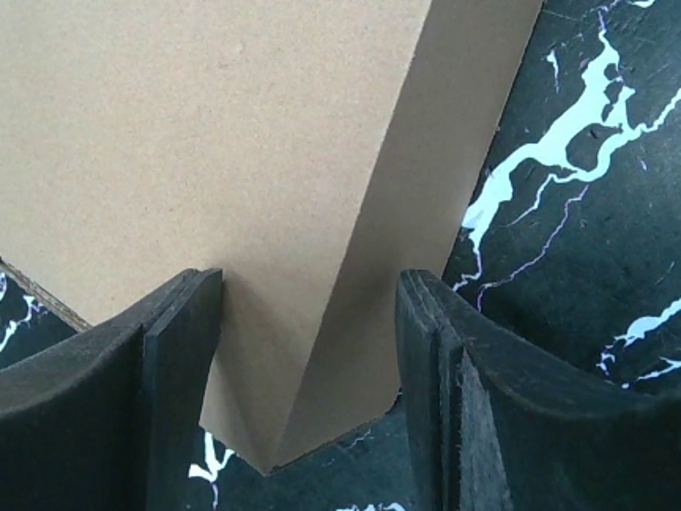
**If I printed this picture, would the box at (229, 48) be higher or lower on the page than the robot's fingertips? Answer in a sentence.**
The box at (229, 48) is higher in the picture.

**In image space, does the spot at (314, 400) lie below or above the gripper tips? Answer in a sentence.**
The spot at (314, 400) appears below the gripper tips in the frame.

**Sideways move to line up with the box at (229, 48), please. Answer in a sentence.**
Taken left-right from the claw, the box at (229, 48) is located 1.7 centimetres left.

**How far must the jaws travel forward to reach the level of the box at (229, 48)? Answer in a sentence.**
The approach depth from the fingertips to the box at (229, 48) is about 4.2 centimetres.

